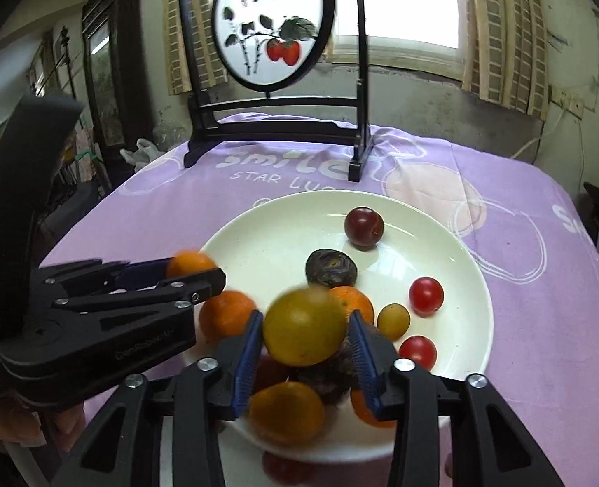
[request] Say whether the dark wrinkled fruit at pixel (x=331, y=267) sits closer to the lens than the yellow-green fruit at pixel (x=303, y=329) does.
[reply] No.
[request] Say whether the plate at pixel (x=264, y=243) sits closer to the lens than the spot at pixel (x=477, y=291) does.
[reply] No.
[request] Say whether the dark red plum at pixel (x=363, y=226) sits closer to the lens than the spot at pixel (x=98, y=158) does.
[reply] Yes.
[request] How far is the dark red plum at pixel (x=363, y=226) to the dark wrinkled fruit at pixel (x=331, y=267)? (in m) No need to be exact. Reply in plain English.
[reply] As the crow flies, the dark red plum at pixel (x=363, y=226) to the dark wrinkled fruit at pixel (x=331, y=267) is 0.06 m.
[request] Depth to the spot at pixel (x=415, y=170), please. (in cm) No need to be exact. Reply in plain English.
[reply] Along the camera's viewing axis, the spot at pixel (x=415, y=170) is 35 cm out.
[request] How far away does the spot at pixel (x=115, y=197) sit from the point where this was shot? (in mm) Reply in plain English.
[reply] Seen from the camera, the spot at pixel (x=115, y=197) lies at a depth of 399 mm.
